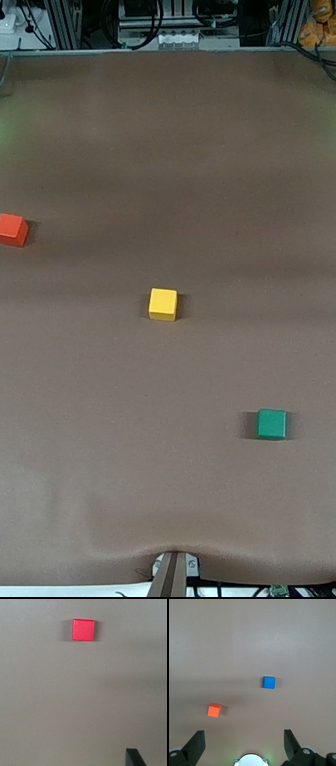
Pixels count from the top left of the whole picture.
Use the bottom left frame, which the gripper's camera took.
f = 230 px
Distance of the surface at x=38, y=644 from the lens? 59.4 cm
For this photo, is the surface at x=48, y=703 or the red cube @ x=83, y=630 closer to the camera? the red cube @ x=83, y=630
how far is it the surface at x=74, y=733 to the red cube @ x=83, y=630 30.8 cm
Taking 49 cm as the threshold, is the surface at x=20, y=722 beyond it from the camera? yes
